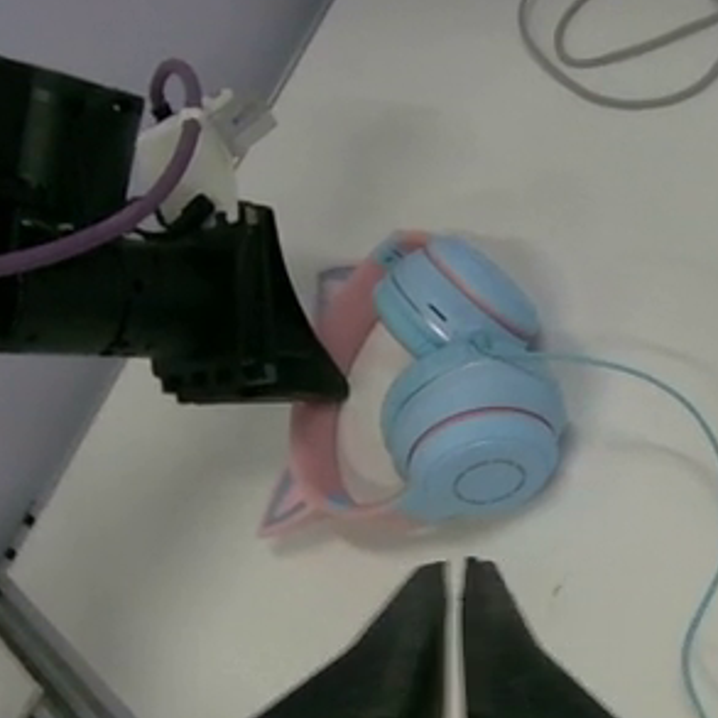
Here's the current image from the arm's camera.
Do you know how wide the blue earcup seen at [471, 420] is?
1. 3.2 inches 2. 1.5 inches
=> 1
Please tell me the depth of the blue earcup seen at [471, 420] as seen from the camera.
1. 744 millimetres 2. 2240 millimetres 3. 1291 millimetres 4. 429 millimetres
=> 4
